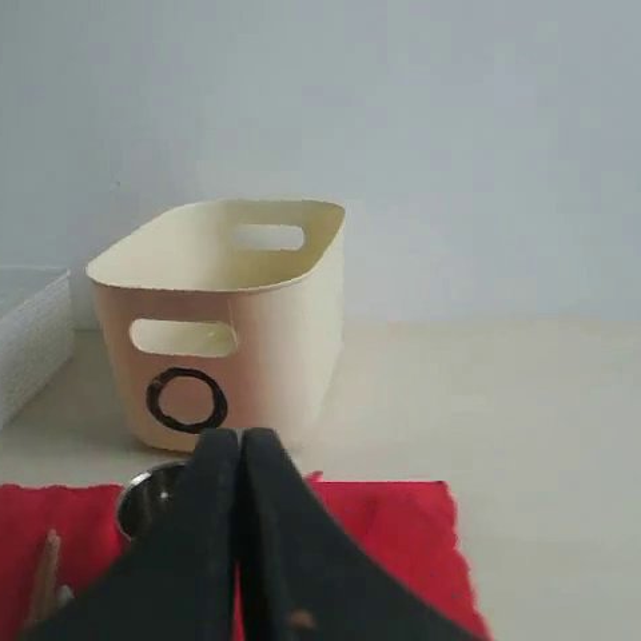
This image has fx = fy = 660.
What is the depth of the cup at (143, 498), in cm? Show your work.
Real span ≈ 4.5 cm
Opposite edges: (119, 528), (175, 460)
Span in pixels = √((175 - 119)² + (528 - 460)²) = 88 px
Depth = focal length × real span / span in pixels = 660 × 4.5 / 88 = 33.8 cm
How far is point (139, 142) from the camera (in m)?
0.661
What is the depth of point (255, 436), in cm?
11.2
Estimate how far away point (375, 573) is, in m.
0.074
